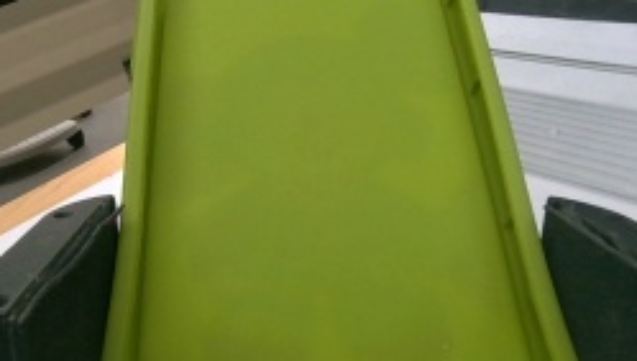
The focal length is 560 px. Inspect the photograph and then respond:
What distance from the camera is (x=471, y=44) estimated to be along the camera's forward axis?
113 mm

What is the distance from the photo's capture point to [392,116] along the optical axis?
0.363 ft

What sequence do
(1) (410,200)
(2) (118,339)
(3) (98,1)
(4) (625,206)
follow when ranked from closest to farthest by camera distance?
(2) (118,339), (1) (410,200), (4) (625,206), (3) (98,1)

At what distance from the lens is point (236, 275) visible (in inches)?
3.62

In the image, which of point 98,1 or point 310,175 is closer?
point 310,175

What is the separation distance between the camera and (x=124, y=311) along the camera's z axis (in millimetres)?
81

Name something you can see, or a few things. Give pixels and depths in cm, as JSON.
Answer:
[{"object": "case", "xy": [341, 208], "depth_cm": 10.0}]

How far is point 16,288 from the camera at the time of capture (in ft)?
0.20

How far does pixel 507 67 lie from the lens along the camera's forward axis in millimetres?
461

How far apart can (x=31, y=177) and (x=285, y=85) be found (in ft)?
6.56

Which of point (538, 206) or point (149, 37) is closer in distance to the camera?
point (149, 37)

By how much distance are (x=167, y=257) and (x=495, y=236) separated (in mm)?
57

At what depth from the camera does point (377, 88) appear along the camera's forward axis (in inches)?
4.51

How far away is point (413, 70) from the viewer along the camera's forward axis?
11.9 centimetres

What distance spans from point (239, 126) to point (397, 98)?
1.28 inches

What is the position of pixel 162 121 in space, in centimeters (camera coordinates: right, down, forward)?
(-3.0, -1.1, 10.4)

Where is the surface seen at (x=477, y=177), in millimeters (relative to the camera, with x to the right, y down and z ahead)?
(29, 0, 105)

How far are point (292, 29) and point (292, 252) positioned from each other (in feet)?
0.17
